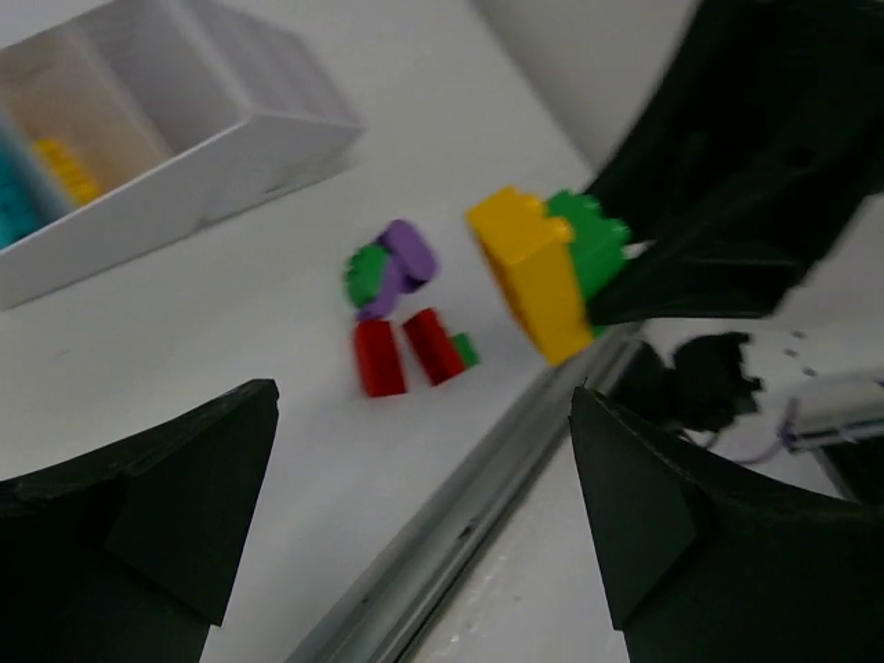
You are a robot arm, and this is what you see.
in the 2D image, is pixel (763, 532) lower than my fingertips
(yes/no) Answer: yes
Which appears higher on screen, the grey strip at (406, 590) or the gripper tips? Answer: the gripper tips
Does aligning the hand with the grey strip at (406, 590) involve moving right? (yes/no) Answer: no
